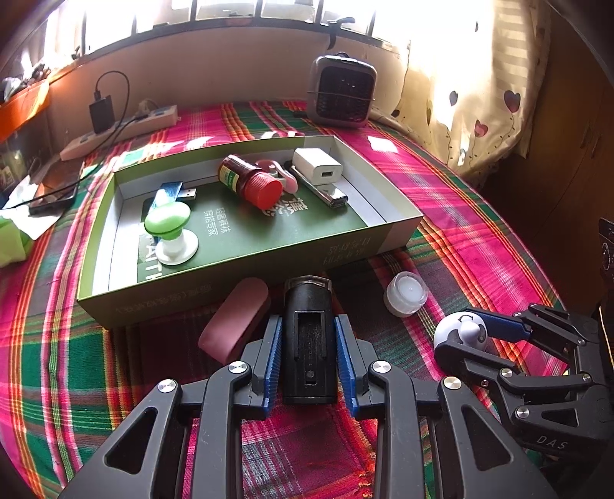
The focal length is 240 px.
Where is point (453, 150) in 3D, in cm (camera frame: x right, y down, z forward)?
(36.7, -27.5, 45.8)

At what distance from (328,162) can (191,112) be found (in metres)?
0.383

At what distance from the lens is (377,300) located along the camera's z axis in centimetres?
15.7

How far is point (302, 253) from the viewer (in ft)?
0.447

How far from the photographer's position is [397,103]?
1.621ft

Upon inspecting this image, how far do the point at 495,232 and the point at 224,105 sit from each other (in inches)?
21.87

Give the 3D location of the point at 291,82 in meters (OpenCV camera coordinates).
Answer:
(-0.034, -0.422, 0.443)

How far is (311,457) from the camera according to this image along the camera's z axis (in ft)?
0.292

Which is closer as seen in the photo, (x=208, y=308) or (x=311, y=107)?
(x=208, y=308)

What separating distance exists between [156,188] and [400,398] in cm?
25.2

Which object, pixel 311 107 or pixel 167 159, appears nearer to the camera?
pixel 167 159

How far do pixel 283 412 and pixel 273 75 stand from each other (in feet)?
1.954

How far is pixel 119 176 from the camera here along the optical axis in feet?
0.538

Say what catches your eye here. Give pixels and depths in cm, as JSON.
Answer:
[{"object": "black rectangular stamp", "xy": [309, 342], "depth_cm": 10.6}]

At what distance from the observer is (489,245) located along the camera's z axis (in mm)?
225

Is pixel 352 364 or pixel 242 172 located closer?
pixel 352 364

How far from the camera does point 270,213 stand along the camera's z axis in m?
0.195

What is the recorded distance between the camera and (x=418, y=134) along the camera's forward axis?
1.686ft
